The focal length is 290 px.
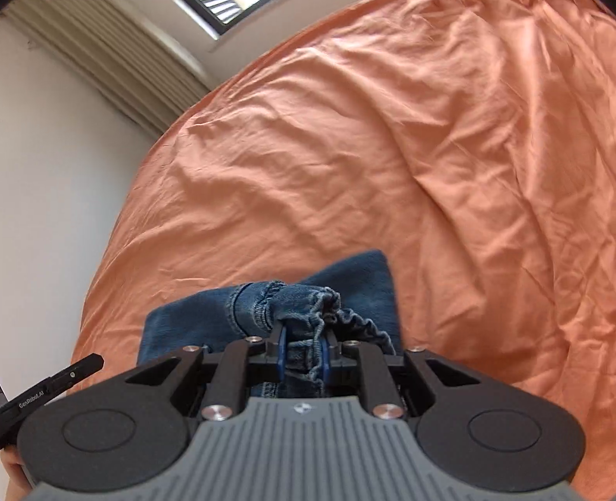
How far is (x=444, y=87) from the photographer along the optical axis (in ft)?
0.86

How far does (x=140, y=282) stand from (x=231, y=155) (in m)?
0.28

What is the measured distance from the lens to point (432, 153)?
0.24m

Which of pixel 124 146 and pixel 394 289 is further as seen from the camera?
pixel 124 146

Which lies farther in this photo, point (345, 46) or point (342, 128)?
point (345, 46)

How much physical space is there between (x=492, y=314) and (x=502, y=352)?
0.03 metres

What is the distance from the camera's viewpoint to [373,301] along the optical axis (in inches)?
8.01

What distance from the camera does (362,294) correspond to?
8.26 inches

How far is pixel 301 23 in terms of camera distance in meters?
1.11

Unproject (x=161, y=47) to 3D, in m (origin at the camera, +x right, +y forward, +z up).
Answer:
(-0.717, 1.028, 1.002)

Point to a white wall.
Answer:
(47, 172)

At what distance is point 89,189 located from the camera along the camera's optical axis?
108.0 cm

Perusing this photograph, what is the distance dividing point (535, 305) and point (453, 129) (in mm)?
180

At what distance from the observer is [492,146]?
20.7 centimetres

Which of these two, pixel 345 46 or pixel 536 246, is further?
pixel 345 46

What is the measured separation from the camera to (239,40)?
3.889 ft

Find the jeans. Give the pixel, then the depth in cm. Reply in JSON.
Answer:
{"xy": [299, 301], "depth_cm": 13.7}

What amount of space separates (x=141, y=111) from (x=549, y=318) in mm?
1817

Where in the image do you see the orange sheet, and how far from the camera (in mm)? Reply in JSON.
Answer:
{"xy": [384, 172], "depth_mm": 263}

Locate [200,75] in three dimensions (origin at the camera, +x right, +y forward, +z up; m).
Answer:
(-0.538, 1.200, 0.888)
